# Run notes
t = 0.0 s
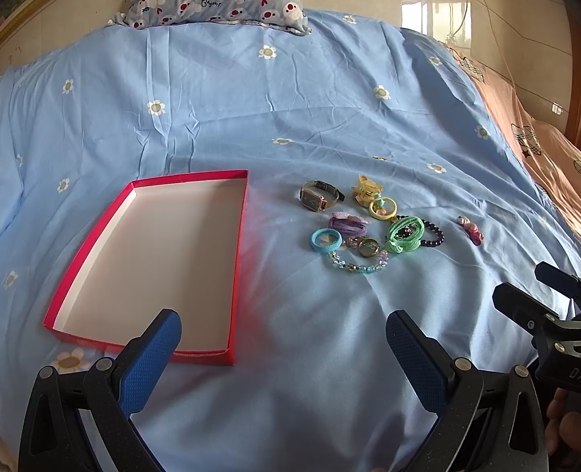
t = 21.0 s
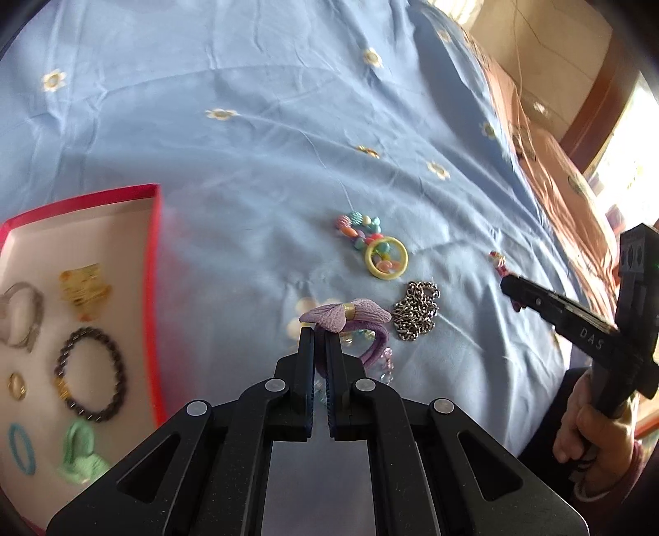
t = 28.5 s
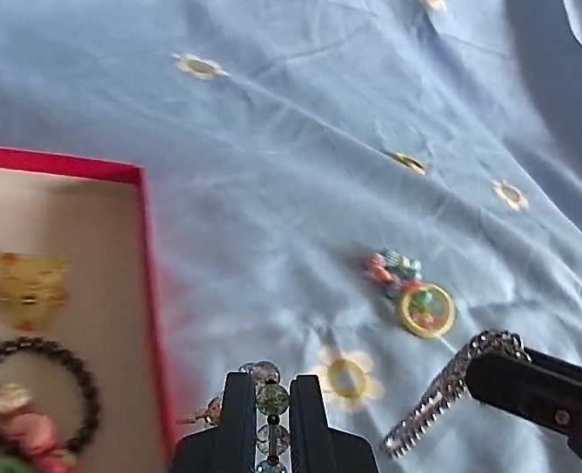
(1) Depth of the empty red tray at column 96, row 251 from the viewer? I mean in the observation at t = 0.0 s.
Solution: 25.4 cm
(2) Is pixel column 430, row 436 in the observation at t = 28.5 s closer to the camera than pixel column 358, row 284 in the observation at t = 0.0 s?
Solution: no
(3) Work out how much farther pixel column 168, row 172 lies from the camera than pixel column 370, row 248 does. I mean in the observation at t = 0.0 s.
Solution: 19.1 cm
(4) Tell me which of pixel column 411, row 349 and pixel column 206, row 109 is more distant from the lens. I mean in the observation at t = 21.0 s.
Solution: pixel column 206, row 109
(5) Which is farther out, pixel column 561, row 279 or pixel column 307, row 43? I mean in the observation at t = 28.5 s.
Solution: pixel column 307, row 43
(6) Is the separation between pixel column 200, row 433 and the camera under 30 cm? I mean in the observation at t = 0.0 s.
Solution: yes
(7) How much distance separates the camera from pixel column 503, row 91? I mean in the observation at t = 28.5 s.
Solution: 66.6 cm
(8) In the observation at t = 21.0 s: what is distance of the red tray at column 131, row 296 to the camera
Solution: 14.6 cm
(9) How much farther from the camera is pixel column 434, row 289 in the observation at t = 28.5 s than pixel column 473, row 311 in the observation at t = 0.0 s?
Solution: 17.7 cm
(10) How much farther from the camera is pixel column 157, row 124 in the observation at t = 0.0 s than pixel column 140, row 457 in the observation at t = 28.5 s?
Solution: 26.2 cm
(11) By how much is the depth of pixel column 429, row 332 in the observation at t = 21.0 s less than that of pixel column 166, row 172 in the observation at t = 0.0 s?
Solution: 27.2 cm
